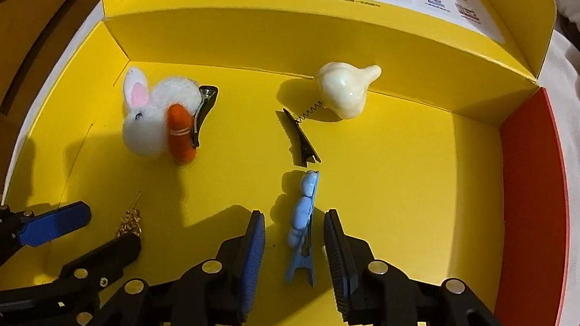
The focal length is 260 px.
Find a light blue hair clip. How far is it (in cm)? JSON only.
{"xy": [304, 220], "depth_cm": 11.9}
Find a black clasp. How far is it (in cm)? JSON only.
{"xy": [305, 147], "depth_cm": 14.2}
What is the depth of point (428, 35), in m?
0.116
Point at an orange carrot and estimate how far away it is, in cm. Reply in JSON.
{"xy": [181, 135], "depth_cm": 12.7}
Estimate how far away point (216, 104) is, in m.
0.166
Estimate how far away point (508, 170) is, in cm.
13.0
